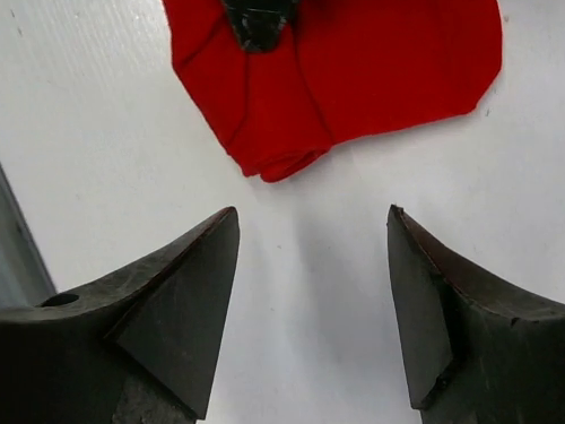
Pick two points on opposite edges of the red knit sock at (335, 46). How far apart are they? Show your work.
Actual size ≈ 12.7 cm
Opposite edges: (187, 88), (496, 2)
Apparent size = sqrt((496 - 187)^2 + (88 - 2)^2) = 321 px
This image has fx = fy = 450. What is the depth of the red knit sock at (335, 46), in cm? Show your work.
Distance = focal length * actual size / apparent size = 450 * 12.7 / 321 = 17.8 cm
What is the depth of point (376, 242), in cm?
20.4
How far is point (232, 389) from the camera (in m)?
0.220
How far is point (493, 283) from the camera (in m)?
0.085
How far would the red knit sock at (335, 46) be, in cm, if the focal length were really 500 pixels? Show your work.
Distance = focal length * actual size / apparent size = 500 * 12.7 / 321 = 19.8 cm
